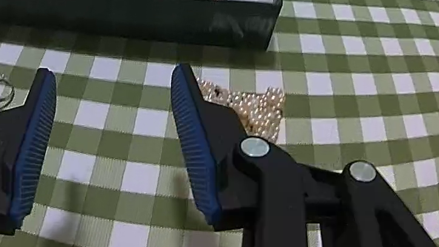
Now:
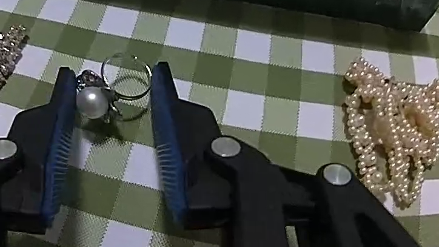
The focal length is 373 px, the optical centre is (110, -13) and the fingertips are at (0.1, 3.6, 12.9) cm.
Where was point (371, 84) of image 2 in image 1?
[205, 93]
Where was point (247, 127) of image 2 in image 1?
[92, 127]
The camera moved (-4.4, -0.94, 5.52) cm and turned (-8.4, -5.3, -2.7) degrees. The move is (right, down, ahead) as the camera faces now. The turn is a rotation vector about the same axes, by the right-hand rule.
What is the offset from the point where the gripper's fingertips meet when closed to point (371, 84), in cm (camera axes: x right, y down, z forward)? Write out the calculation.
In image 1: (205, 93)
Lens distortion: too large to triangulate
Estimated depth ≈ 11.1 cm
Right of the camera ≈ 9.8 cm
Down from the camera ≈ 3.6 cm
Offset = (right, down, depth) - fingertips = (9.8, 3.6, 11.1) - (0.1, 3.6, 12.9) = (9.7, 0.0, -1.8) cm
Between the fingers? no
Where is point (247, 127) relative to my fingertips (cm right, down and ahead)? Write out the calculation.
In image 1: (92, 127)
Lens distortion: too large to triangulate
Estimated depth ≈ 12.0 cm
Right of the camera ≈ 4.9 cm
Down from the camera ≈ 5.0 cm
Offset = (right, down, depth) - fingertips = (4.9, 5.0, 12.0) - (0.1, 3.6, 12.9) = (4.8, 1.4, -0.9) cm
Between the fingers? maybe
